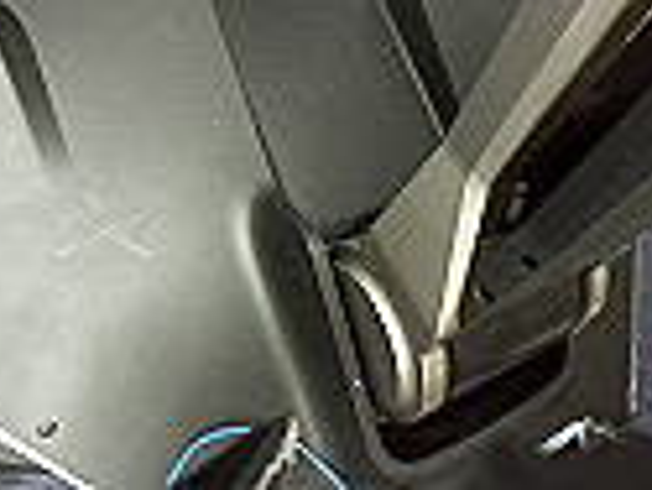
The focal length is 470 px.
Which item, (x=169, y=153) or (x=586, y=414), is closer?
(x=169, y=153)

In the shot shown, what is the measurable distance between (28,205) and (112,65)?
4.25 inches

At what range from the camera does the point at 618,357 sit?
0.440 m

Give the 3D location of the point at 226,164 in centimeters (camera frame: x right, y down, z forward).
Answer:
(-7.0, -5.7, 33.6)

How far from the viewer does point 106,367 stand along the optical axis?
28.9 cm

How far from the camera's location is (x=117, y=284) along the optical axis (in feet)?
0.984

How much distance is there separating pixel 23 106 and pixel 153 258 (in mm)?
120

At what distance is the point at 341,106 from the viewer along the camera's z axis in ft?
1.359

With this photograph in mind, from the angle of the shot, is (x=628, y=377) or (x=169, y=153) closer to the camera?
(x=169, y=153)

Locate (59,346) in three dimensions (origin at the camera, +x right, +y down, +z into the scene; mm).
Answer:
(-158, 61, 282)

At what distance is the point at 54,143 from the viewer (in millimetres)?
301

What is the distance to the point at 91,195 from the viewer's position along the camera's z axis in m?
0.304

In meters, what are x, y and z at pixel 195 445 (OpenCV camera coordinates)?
(-0.082, 0.127, 0.294)

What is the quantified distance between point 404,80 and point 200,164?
0.723 ft

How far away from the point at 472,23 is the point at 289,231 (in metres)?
0.289

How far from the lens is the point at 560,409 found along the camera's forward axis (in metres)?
0.405

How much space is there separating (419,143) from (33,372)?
1.127 feet

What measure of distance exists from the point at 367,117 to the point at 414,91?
0.201 ft

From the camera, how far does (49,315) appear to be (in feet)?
0.930

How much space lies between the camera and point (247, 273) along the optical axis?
1.074 feet
